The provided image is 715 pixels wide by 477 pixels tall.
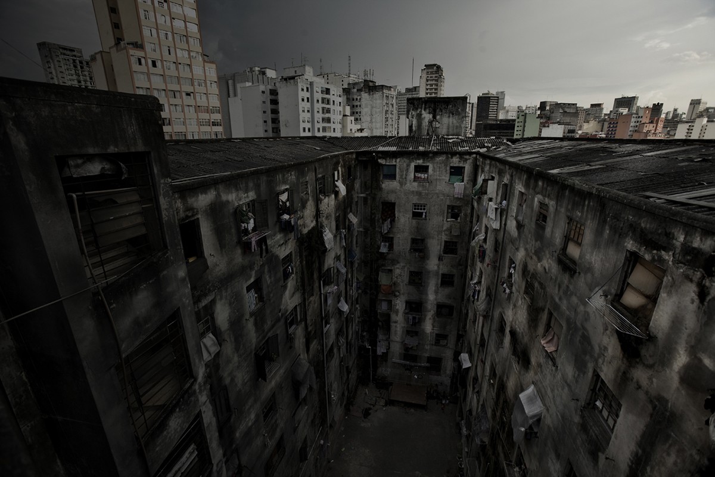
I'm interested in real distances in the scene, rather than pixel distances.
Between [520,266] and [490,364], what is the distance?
7.29 metres

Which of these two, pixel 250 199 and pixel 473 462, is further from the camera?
pixel 473 462

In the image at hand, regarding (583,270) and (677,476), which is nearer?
(677,476)

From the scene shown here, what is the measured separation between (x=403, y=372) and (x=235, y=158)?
26.0 meters

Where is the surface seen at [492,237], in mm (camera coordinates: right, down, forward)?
(8302, -92, 20625)

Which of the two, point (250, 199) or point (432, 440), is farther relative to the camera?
point (432, 440)

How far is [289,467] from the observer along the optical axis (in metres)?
18.9

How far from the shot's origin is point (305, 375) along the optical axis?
18.7 meters

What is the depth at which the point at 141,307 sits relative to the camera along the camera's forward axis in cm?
754

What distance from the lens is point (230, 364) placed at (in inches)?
503

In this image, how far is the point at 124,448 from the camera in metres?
7.20

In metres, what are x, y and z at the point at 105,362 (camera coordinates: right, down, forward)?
(-5.01, 2.46, 6.67)

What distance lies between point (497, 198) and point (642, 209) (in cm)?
1214

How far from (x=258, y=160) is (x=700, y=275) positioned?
1576 cm

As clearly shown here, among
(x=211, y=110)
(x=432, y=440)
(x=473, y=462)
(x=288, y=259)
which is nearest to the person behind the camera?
(x=288, y=259)

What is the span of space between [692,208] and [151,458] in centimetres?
1345

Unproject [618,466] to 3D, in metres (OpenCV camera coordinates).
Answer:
(6.43, 5.62, 8.27)

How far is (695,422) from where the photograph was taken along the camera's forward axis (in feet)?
20.2

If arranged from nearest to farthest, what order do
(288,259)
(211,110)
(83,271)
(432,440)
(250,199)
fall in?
1. (83,271)
2. (250,199)
3. (288,259)
4. (432,440)
5. (211,110)

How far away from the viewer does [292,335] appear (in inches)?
723

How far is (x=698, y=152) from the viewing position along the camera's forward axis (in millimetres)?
12570

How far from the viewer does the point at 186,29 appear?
6156cm

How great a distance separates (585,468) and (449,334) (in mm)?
20939
